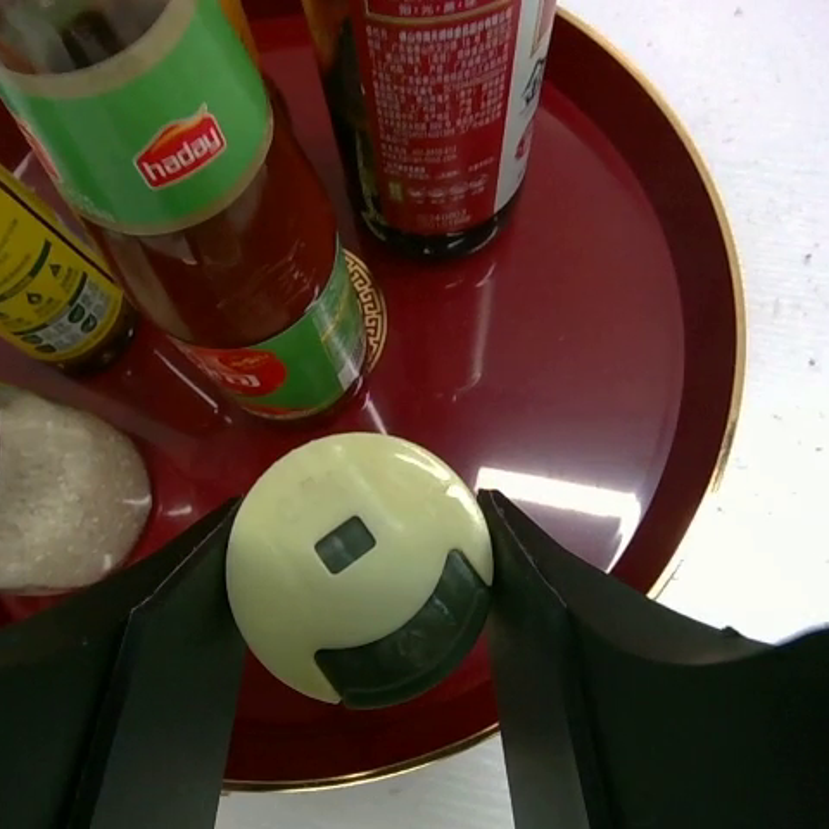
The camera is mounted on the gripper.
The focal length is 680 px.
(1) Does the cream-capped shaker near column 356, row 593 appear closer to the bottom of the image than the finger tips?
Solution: Yes.
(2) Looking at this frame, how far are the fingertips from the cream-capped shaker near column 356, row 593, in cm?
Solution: 3.1 centimetres in a straight line.
